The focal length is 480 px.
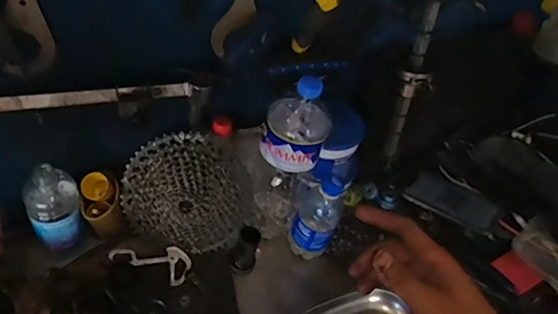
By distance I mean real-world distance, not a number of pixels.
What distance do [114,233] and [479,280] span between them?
54.8 centimetres

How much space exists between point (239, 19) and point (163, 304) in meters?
0.410

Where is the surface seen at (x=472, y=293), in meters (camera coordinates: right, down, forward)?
(0.159, 0.113, 0.424)

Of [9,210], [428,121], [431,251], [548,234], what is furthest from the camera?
[428,121]

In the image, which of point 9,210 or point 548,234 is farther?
point 548,234

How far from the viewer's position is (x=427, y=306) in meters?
0.417

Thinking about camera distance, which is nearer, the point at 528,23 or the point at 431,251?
the point at 431,251

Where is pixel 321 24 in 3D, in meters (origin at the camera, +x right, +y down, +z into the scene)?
(0.052, -0.169, 0.613)

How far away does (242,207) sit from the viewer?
0.738 metres

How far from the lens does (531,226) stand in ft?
2.691

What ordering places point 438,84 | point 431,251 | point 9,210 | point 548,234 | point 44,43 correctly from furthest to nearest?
1. point 438,84
2. point 548,234
3. point 9,210
4. point 44,43
5. point 431,251

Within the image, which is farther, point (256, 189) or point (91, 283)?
point (256, 189)

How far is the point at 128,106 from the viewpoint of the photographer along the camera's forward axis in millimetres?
592

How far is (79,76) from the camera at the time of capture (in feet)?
1.864

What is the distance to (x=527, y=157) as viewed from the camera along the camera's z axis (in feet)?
2.909

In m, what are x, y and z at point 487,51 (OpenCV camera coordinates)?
(0.356, -0.184, 0.868)

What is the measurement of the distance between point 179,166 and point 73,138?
0.513 feet

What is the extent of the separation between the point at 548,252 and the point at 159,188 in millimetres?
596

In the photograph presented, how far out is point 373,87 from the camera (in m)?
0.746

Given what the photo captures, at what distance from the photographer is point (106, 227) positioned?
711 millimetres

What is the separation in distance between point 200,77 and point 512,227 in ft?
1.820

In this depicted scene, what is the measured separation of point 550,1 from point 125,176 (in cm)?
79.2

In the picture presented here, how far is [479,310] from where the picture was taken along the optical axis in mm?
422
